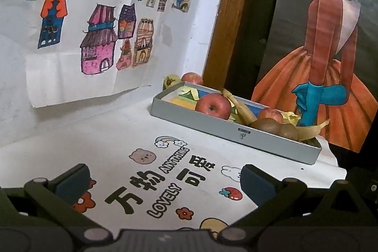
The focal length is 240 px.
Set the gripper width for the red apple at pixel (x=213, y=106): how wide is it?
Roughly 6 cm.

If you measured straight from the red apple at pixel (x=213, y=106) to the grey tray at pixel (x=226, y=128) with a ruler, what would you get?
Roughly 5 cm.

